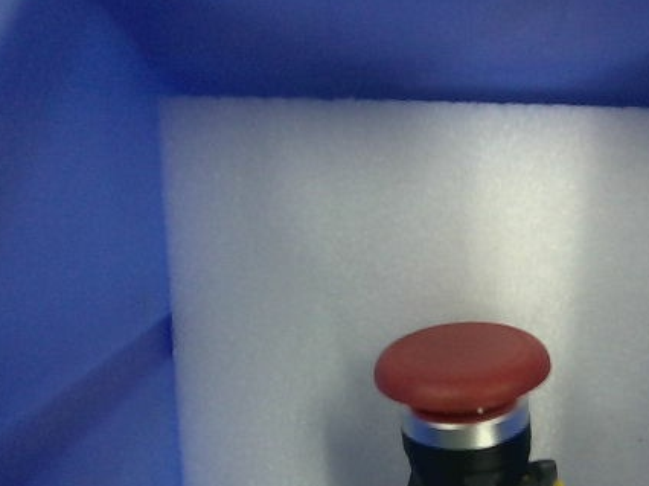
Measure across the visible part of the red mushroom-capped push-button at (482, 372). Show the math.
Actual span ≈ 3.9 cm
Edge pixels: (375, 372), (547, 372)
Span in pixels = 547 - 375 = 172 px
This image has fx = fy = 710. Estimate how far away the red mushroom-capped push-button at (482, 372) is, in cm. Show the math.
Distance = focal length * actual span / span in pixels = 710 * 3.9 / 172 = 16.1 cm
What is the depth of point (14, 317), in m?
0.114
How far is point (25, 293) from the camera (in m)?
0.116
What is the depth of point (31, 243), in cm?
11.8
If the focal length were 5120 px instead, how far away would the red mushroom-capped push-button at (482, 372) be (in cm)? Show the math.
Distance = focal length * actual span / span in pixels = 5120 * 3.9 / 172 = 116.1 cm
